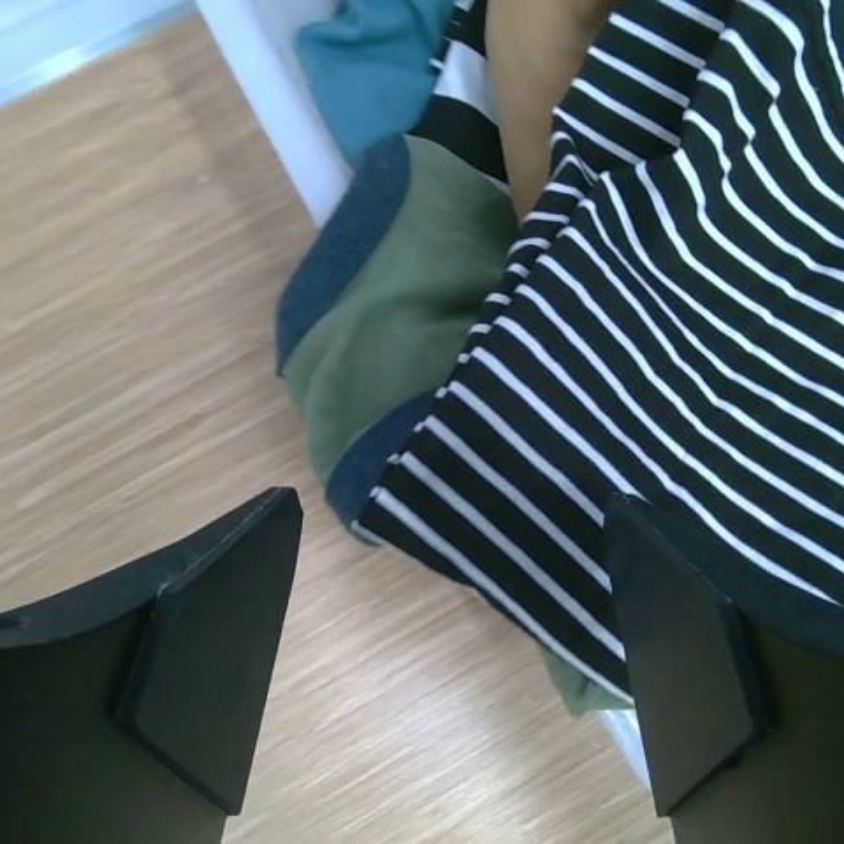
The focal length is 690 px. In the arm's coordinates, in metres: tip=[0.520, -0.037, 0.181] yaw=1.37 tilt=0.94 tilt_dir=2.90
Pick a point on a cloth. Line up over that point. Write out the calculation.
Cloth: pixel (364, 57)
Where the gripper would land: (444, 500)
Error right in the image ≈ -0.024 m
Error up in the image ≈ 0.135 m
Image right, in the arm's axes = (cos(yaw), sin(yaw)) = (cos(1.37), sin(1.37)) = (0.199, 0.980)
Image up, in the arm's axes = (-sin(yaw), cos(yaw)) = (-0.980, 0.199)
Move = error right * image right + error up * image up = -0.024 * (0.199, 0.980) + 0.135 * (-0.980, 0.199) = (-0.137, 0.003) m
Goal = tip + move = (0.520, -0.037) + (-0.137, 0.003) = (0.383, -0.034) m
Distance to move = sqrt((-0.137)^2 + 0.003^2) = 0.137 m
Lined up already (within 0.02 m)? 0.137 >= 0.02, so no
